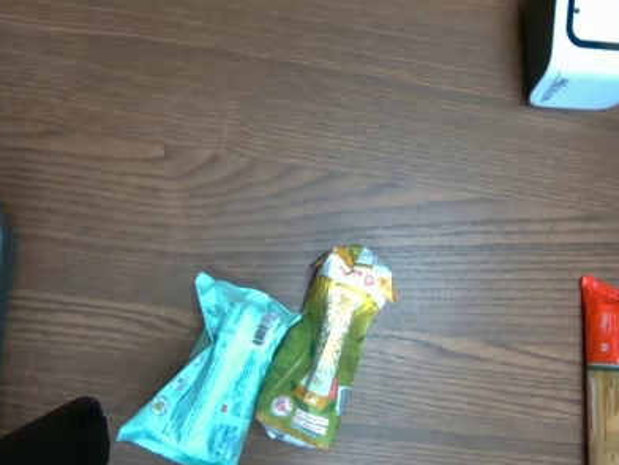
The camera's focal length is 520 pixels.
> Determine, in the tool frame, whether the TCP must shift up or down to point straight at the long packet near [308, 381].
down
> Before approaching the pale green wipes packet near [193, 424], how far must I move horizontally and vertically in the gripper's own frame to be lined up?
left 4.5in; down 7.1in
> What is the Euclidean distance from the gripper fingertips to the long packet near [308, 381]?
10.3in
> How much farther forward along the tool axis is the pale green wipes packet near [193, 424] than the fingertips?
7.0in
